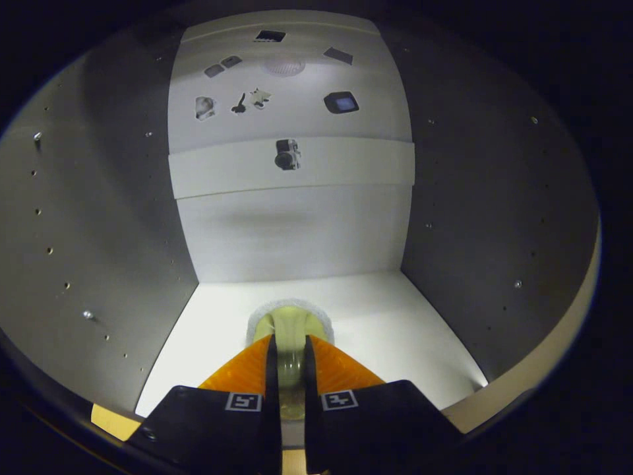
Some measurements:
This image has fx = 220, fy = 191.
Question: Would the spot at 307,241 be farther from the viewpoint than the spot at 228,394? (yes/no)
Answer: yes

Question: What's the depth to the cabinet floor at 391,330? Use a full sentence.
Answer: Relative to the camera, the cabinet floor at 391,330 sits at a depth of 8.6 in.

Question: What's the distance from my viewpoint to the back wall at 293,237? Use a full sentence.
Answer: Relative to the camera, the back wall at 293,237 sits at a depth of 11.2 in.

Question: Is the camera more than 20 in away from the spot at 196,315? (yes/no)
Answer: no

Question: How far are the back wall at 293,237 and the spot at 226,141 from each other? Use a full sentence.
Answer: The distance of the back wall at 293,237 from the spot at 226,141 is about 6.5 in.

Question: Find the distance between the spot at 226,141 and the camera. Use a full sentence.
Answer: Looking through the camera, the spot at 226,141 is about 8.6 in away.

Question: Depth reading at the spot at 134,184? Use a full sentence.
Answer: The spot at 134,184 lies at roughly 6.0 in from the camera.

